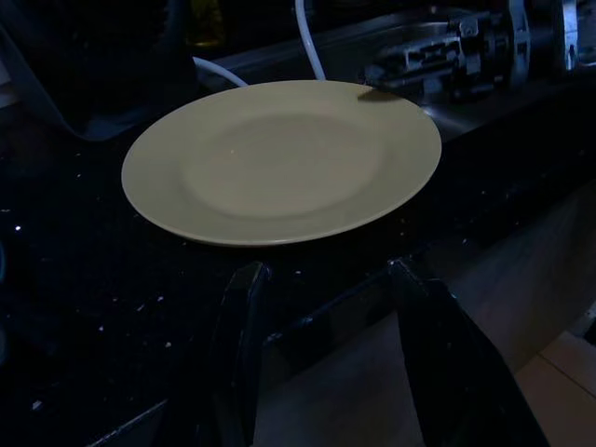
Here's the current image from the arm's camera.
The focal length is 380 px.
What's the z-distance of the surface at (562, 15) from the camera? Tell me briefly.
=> It's about 0.257 m away.
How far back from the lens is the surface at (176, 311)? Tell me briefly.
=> Roughly 0.186 m from the viewpoint.
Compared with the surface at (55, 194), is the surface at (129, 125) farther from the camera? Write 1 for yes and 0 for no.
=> 1
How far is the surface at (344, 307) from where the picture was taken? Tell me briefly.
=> It's roughly 0.191 m from the lens.
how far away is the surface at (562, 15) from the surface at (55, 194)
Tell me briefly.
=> That's roughly 0.380 m.
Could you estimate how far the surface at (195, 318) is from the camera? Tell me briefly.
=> Approximately 0.182 m.
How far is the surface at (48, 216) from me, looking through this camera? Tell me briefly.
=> It's roughly 0.253 m from the lens.
